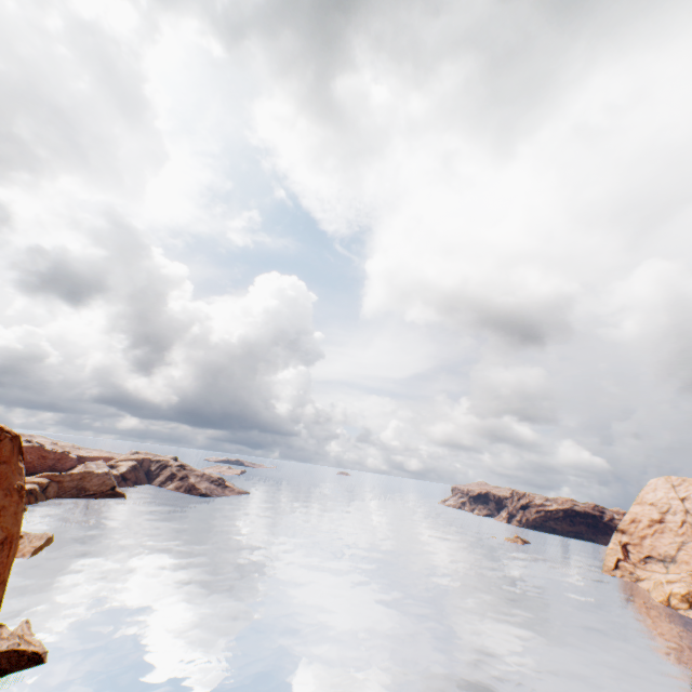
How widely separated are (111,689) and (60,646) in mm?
9267

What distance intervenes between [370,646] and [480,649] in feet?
48.6

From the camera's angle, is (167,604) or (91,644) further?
(167,604)

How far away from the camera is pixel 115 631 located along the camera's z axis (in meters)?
37.2

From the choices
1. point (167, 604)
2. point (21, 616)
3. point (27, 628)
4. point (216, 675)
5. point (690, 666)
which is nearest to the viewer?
point (216, 675)

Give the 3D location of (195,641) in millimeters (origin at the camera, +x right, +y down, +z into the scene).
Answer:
(-16307, 31971, 37406)

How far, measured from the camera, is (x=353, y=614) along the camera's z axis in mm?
48781

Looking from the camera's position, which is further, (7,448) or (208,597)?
(208,597)

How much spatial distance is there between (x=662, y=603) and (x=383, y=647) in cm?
7239

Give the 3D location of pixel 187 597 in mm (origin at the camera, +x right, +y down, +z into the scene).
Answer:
(-21560, 34217, 47094)

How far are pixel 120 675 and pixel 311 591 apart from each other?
1161 inches

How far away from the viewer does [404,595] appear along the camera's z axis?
5853cm

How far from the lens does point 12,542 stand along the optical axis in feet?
126

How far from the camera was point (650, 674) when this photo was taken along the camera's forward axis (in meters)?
43.8

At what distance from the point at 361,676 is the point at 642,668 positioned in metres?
39.0

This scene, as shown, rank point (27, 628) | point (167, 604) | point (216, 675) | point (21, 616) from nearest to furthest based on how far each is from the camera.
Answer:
point (216, 675) < point (27, 628) < point (21, 616) < point (167, 604)

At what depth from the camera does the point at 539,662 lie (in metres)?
43.0

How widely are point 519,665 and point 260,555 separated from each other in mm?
46817

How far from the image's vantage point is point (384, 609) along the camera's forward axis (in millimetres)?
51906

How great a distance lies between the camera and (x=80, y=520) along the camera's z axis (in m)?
75.3

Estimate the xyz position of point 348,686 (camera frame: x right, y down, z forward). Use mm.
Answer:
(263, 33139, 33719)

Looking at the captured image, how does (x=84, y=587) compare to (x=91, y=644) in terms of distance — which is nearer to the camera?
(x=91, y=644)

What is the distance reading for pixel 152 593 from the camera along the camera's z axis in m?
47.0
